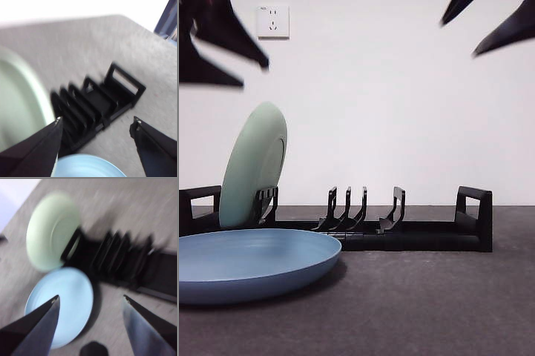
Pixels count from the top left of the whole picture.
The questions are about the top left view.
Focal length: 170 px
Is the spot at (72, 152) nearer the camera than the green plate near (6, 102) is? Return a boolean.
false
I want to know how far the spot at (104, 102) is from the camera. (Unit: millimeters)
394 millimeters from the camera.
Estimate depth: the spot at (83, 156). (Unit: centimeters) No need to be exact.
Depth: 33 centimeters.
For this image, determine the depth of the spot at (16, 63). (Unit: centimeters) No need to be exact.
Roughly 20 centimeters.
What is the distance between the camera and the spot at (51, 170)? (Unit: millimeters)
Around 111 millimeters.
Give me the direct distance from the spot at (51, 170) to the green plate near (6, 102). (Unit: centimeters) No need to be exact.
That's roughly 20 centimeters.
